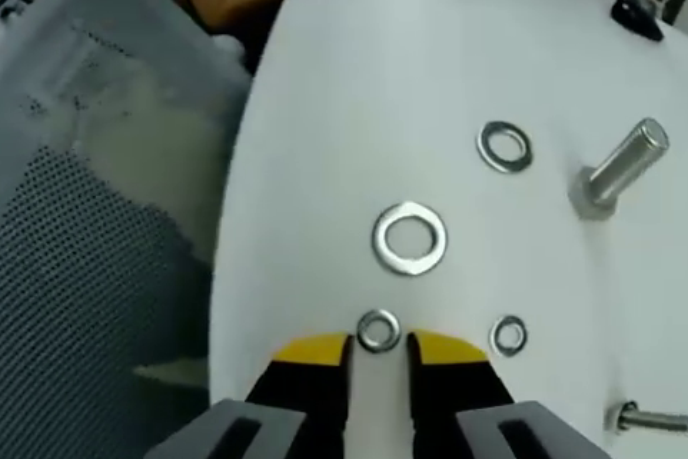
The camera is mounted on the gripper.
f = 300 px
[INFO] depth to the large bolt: 11.3 cm
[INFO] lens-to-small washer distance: 12.6 cm
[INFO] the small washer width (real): 2.0 cm
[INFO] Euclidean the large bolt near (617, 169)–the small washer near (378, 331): 14.0 cm
